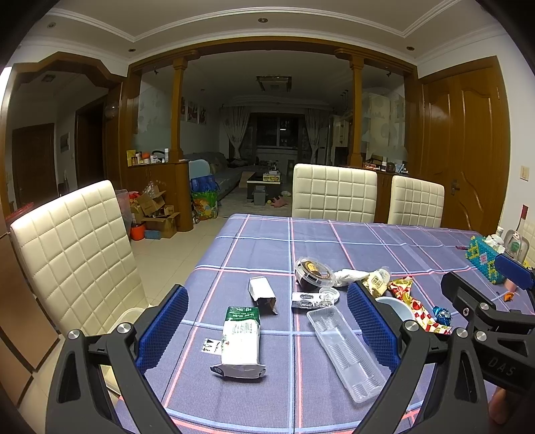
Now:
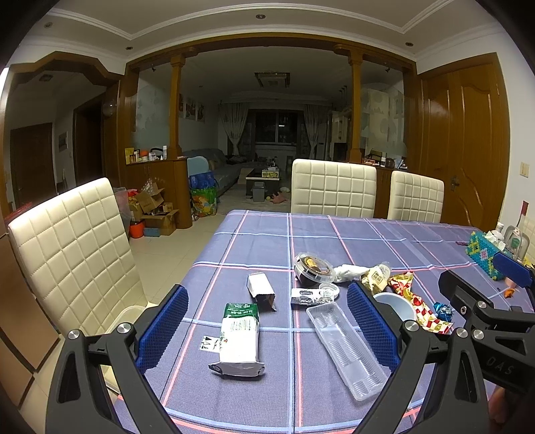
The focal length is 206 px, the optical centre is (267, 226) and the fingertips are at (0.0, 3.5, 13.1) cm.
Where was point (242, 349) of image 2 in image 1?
[243, 352]
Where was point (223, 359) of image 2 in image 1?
[224, 361]
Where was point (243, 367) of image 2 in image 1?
[245, 369]
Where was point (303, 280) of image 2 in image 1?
[303, 284]
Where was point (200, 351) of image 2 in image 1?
[202, 353]
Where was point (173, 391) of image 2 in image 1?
[175, 392]
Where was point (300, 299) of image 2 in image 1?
[300, 303]
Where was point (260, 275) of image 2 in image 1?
[262, 279]
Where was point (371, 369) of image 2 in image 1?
[371, 371]
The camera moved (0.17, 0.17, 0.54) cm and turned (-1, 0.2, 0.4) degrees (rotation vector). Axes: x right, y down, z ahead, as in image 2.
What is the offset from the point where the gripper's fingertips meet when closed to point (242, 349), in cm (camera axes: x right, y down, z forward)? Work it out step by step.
Same point in image 1: (243, 352)
Lens distortion: too large to triangulate
Depth by eye ≈ 21.1 cm
Right of the camera ≈ -3.0 cm
Down from the camera ≈ 14.6 cm
From the fingertips = (right, down, depth) − fingertips = (-3.0, 14.6, 21.1) − (0.0, 3.5, 13.1) = (-3.0, 11.1, 8.0) cm
Would the fingertips close on that exact spot? no
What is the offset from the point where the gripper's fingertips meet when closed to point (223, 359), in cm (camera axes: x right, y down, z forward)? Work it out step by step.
Same point in image 1: (224, 361)
Lens distortion: too large to triangulate
Depth by eye ≈ 19.7 cm
Right of the camera ≈ -5.1 cm
Down from the camera ≈ 15.2 cm
From the fingertips = (right, down, depth) − fingertips = (-5.1, 15.2, 19.7) − (0.0, 3.5, 13.1) = (-5.1, 11.7, 6.6) cm
Would the fingertips close on that exact spot? no
